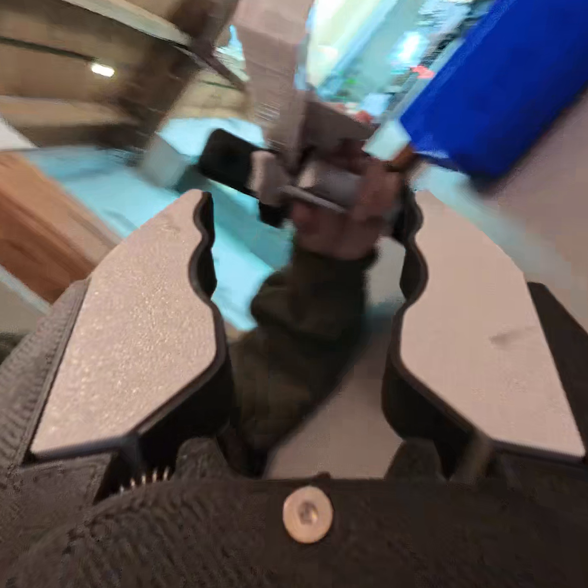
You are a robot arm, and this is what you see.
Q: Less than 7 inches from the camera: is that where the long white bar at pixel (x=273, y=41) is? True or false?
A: true
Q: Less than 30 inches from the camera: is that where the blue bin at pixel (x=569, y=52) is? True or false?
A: true
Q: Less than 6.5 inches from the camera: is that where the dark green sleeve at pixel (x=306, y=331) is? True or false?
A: false
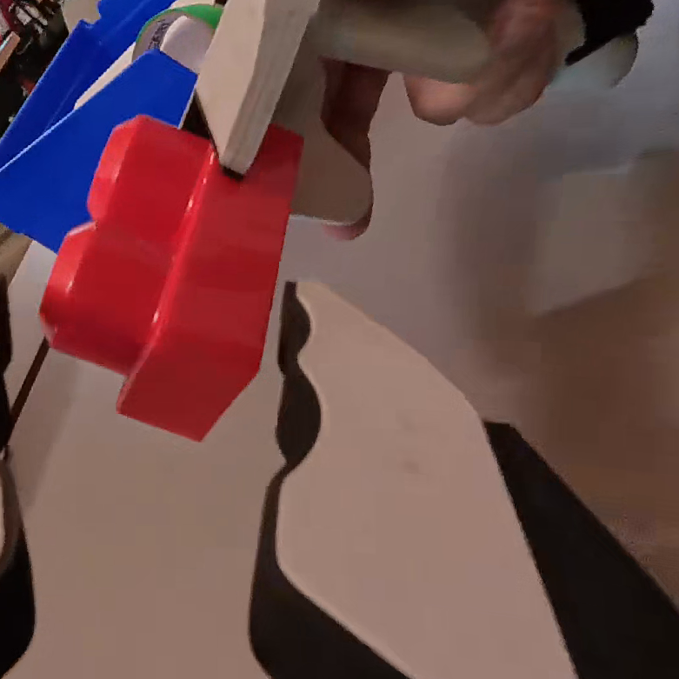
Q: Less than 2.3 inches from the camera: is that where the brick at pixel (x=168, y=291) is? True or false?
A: false
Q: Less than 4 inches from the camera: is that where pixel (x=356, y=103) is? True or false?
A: false
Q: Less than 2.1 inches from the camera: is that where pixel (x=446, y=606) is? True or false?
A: false
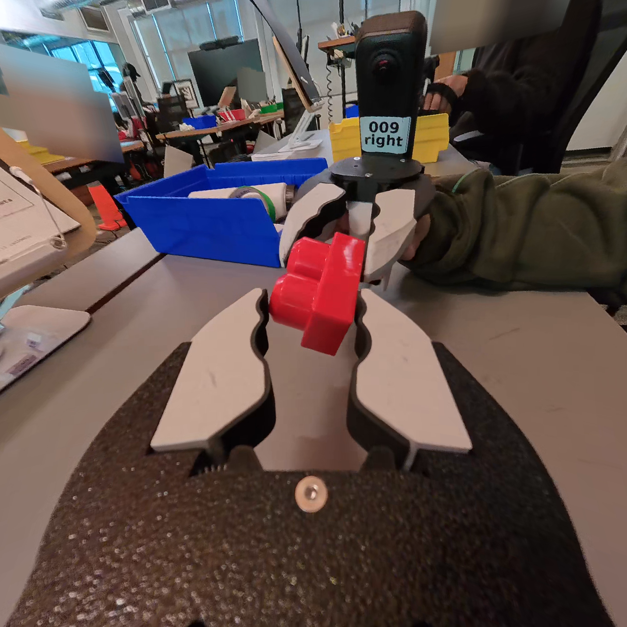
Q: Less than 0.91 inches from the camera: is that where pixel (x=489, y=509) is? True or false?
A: false
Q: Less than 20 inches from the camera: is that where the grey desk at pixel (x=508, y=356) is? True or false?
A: true
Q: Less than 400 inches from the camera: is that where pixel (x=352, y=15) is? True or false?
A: true
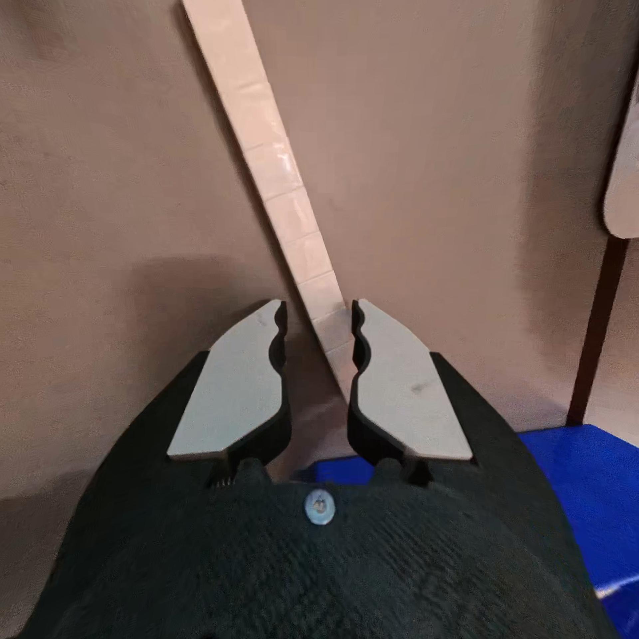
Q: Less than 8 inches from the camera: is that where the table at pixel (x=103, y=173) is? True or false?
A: true
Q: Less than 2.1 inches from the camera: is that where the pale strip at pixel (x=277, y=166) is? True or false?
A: false
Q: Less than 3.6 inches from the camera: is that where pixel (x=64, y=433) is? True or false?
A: false
